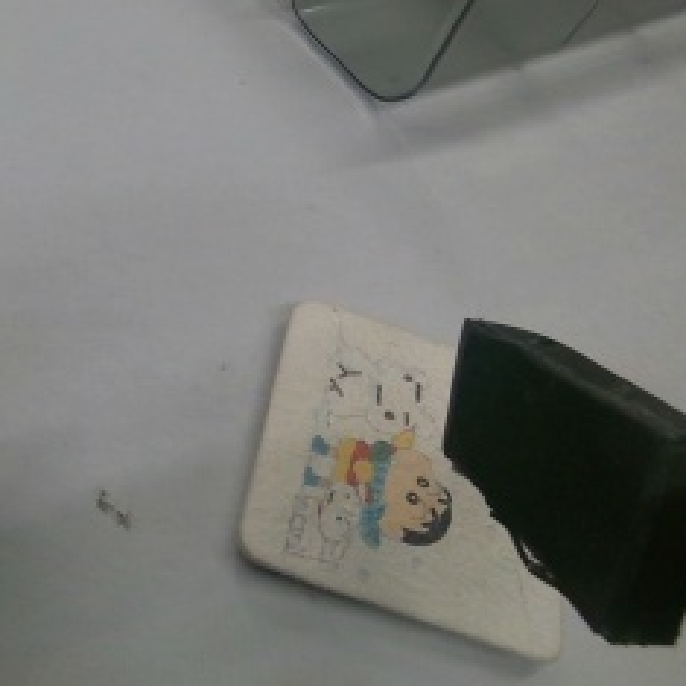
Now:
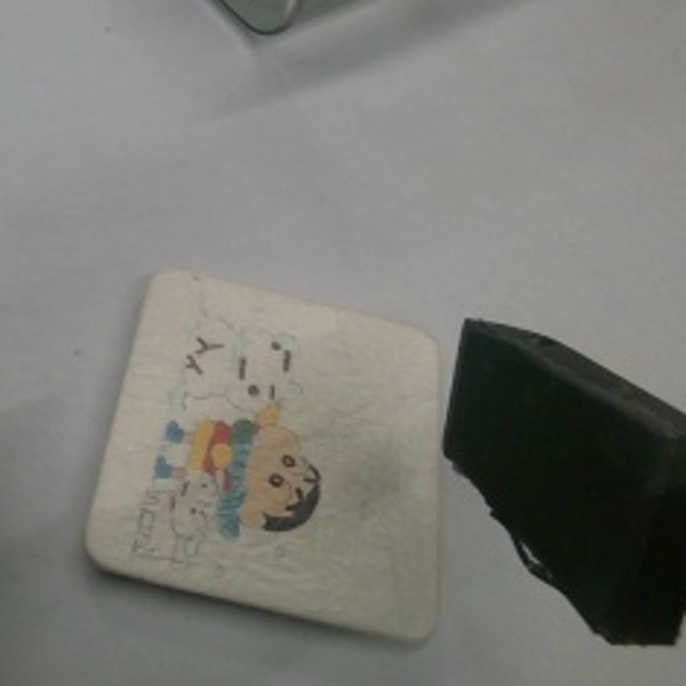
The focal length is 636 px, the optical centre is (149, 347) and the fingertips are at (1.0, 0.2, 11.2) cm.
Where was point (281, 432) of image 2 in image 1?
[416, 455]
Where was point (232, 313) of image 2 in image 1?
[367, 345]
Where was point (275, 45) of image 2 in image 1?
[393, 111]
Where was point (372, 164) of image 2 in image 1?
[482, 225]
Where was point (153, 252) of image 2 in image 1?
[289, 284]
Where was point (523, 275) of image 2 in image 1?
[625, 338]
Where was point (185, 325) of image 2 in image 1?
[326, 351]
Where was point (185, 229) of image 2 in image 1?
[317, 266]
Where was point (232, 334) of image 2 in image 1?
[368, 363]
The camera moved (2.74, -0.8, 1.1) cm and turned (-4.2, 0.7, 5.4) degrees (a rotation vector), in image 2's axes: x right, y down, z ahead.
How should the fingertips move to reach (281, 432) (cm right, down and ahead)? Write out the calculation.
Same point in image 1: (416, 455)
Lens distortion: small
Corrected for the turn = (416, 455) rotated by (4.2, -0.7, -5.4) degrees = (411, 382)
Disparity in x = 411 - 281 = 130 px
Pixels from centre = 411 - 149 = 262 px
Depth = (focal length × move right - pixels from centre × move ahead) / disparity = (636 × 2.74 - 262 × 1.1) / 130 = (1742.64 - 288.2) / 130 = 1454.44 / 130 = 11.2 cm
Right of the camera = (x - centre x) × depth / focal length = (281 - 149) × 11.2 / 636 = 2.3 cm
Down from the camera = (y - centre y) × depth / focal length = (432 - 347) × 11.2 / 636 = 1.5 cm
From the fingertips = (right, down, depth) - fingertips = (2.3, 1.5, 11.2) - (1.0, 0.2, 11.2) = (1.3, 1.3, 0.0) cm
Between the fingers? maybe
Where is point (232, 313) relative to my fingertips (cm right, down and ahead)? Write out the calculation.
Same point in image 1: (367, 345)
Lens distortion: small
Corrected for the turn = (367, 345) rotated by (4.2, -0.7, -5.4) degrees = (356, 278)
Disparity in x = 356 - 232 = 124 px
Pixels from centre = 356 - 149 = 207 px
Depth = (focal length × move right - pixels from centre × move ahead) / disparity = (636 × 2.74 - 207 × 1.1) / 124 = (1742.64 - 227.7) / 124 = 1514.94 / 124 = 12.2 cm
Right of the camera = (x - centre x) × depth / focal length = (232 - 149) × 12.2 / 636 = 1.6 cm
Down from the camera = (y - centre y) × depth / focal length = (313 - 347) × 12.2 / 636 = -0.7 cm
From the fingertips = (right, down, depth) - fingertips = (1.6, -0.7, 12.2) - (1.0, 0.2, 11.2) = (0.6, -0.9, 1.0) cm
Between the fingers? maybe
